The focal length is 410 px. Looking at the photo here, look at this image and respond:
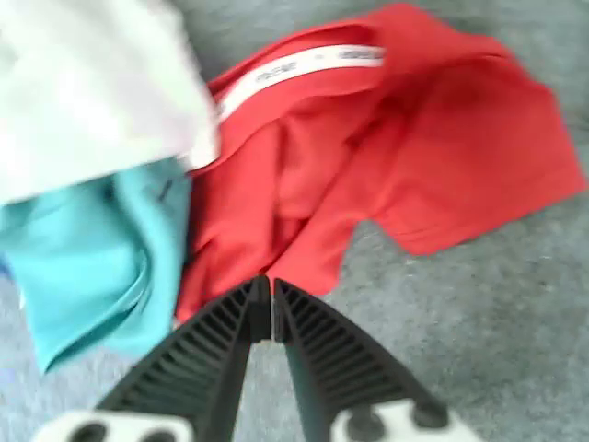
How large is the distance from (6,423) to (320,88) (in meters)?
0.312

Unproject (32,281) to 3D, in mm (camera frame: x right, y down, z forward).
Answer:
(-107, 25, 171)

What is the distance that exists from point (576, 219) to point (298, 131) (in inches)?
6.62

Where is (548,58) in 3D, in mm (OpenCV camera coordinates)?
(141, -90, 229)

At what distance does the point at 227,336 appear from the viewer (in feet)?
0.332

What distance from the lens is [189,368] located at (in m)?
0.089

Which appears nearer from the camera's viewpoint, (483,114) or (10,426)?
(483,114)

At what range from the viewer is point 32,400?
0.287 metres

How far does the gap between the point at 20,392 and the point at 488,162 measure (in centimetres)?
33.8

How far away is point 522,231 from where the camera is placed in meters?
0.242

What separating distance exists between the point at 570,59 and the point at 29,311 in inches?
11.70

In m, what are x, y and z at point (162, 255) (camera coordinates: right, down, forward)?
(-0.058, 0.015, 0.186)

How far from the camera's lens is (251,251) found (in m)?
0.217

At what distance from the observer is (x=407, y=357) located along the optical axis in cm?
26.0

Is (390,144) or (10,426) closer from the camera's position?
(390,144)

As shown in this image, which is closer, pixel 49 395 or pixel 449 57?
pixel 449 57

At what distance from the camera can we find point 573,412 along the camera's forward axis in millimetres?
255

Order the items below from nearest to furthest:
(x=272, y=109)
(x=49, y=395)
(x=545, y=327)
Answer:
(x=272, y=109), (x=545, y=327), (x=49, y=395)

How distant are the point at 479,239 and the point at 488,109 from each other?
74mm

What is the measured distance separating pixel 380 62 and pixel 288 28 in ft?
0.201

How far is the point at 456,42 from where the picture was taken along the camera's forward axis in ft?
0.721

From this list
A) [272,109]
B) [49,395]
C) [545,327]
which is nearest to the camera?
[272,109]

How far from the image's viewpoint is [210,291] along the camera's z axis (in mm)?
222
